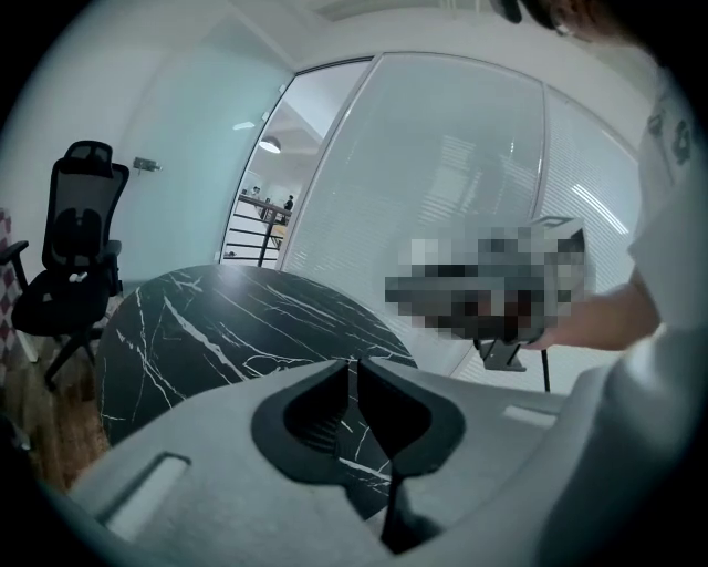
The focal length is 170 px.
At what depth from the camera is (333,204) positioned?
872mm

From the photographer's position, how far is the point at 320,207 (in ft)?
2.98

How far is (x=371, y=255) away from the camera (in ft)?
2.61

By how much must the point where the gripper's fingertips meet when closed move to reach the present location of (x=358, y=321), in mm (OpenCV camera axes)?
(15, 106, 501)

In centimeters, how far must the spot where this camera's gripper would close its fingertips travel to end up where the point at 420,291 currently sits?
7.1

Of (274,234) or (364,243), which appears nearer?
(364,243)

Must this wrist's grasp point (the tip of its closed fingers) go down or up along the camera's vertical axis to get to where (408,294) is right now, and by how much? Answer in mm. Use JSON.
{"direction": "up", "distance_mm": 40}

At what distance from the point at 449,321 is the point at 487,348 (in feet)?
0.21

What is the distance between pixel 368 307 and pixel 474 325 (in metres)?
0.69

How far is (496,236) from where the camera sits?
1.861 ft

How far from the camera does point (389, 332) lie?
62.4cm

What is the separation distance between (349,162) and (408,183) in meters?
0.37

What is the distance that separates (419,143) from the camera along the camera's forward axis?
0.67 metres

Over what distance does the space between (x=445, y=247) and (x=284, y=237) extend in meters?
0.91

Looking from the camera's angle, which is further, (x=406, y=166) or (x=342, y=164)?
(x=342, y=164)

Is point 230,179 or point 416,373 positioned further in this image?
point 230,179

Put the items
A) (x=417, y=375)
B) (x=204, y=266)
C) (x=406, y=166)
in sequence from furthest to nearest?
(x=406, y=166) → (x=204, y=266) → (x=417, y=375)

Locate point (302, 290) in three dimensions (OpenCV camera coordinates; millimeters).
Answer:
(-205, 48, 663)

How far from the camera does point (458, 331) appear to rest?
129 millimetres

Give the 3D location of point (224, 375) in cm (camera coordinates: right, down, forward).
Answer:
(-22.0, 16.6, 21.9)

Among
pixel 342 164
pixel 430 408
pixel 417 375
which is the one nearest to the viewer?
pixel 430 408

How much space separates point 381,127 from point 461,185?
55.8cm

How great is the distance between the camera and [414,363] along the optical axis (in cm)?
48.1

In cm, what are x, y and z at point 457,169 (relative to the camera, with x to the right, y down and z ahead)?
(47.9, -50.0, 61.2)

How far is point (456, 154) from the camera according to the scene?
0.60m

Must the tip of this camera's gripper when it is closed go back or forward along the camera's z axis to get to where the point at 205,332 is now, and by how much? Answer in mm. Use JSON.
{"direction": "forward", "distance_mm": 162}

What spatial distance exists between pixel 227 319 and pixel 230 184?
5.371 feet
